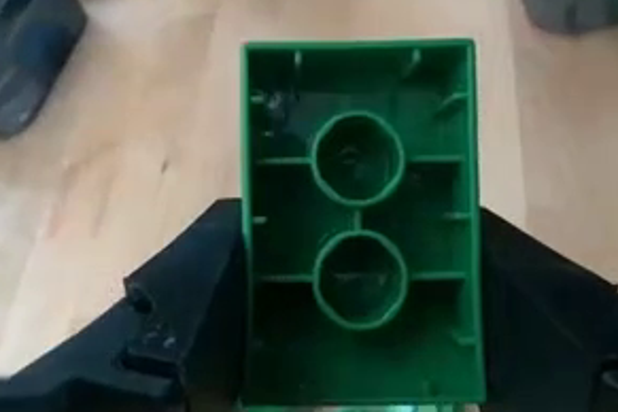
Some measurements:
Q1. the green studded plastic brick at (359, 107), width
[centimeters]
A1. About 3.1 centimeters.

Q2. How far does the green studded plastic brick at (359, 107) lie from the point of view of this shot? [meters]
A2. About 0.096 meters.

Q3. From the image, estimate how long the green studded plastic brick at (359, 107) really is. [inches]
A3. About 1.8 inches.

